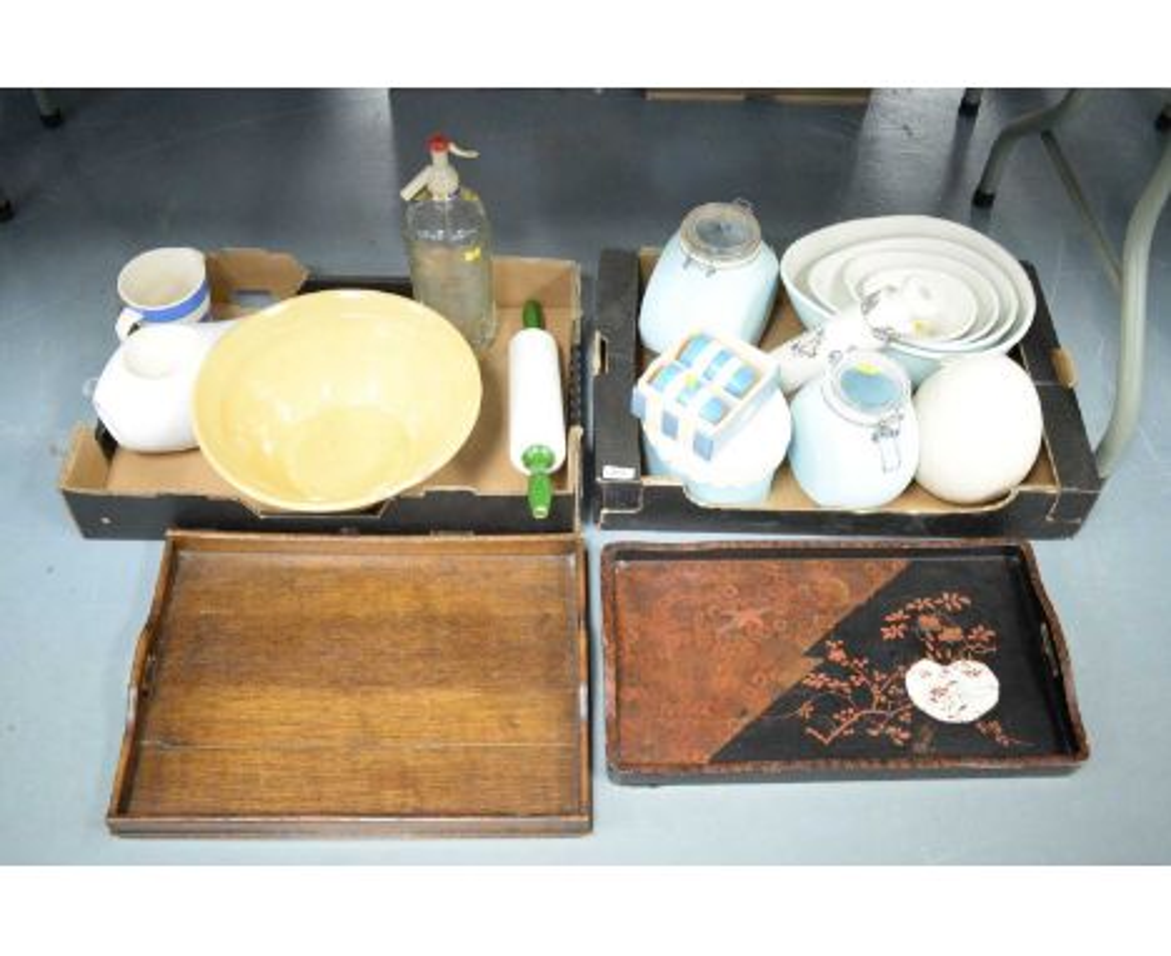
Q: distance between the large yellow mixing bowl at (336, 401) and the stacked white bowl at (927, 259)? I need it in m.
Best guess: 0.710 meters.
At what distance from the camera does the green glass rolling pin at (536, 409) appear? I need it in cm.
Somewhere near 189.5 centimeters.
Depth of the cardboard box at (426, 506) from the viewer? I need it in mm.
The depth is 1842 millimeters.
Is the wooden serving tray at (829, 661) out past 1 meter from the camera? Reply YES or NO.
YES
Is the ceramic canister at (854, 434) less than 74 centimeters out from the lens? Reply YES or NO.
NO
